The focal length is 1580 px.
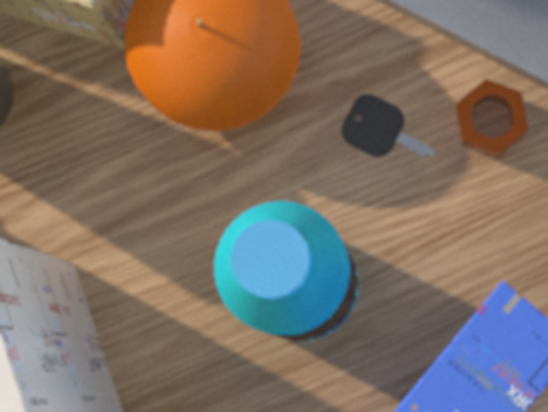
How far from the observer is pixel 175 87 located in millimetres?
726

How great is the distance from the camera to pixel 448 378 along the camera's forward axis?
0.60 meters

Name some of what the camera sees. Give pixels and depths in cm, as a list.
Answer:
- key (377,128): 77.8 cm

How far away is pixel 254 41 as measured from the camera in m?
0.72

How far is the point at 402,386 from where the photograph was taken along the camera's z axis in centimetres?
76.6

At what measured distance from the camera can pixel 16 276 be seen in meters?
0.66
